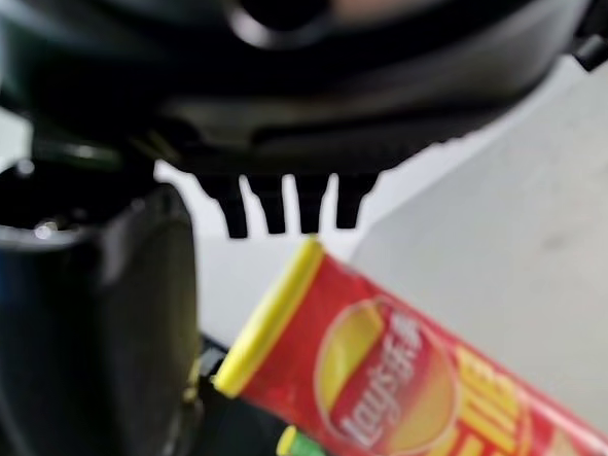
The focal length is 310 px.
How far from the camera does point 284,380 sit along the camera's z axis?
98mm

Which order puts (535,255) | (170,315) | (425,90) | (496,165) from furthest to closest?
(496,165), (535,255), (170,315), (425,90)

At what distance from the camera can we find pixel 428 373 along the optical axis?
99 millimetres

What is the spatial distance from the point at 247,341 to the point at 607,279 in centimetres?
26.3

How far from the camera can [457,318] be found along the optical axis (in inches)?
15.08

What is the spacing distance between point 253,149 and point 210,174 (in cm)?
1.7

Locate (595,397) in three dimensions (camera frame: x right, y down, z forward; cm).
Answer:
(17.7, 10.3, 18.0)

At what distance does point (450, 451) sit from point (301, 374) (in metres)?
0.05

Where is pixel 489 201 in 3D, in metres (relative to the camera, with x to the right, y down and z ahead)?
(0.291, -0.042, 0.484)

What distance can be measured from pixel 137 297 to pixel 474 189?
621 millimetres

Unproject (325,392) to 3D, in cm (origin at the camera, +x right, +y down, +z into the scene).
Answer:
(0.7, 5.2, 9.7)

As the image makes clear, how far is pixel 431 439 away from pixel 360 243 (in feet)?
2.98

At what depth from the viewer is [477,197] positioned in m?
0.54

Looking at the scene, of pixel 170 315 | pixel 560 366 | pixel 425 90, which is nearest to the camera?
pixel 425 90

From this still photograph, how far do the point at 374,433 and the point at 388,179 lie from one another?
1.00 metres

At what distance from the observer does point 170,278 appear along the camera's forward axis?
78mm

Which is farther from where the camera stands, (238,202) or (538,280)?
(538,280)

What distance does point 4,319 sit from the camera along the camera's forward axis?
0.05m

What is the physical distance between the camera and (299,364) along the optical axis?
98 mm

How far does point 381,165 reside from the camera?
7.2 centimetres

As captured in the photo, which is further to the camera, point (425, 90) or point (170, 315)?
point (170, 315)

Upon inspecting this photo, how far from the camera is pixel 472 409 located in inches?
3.79
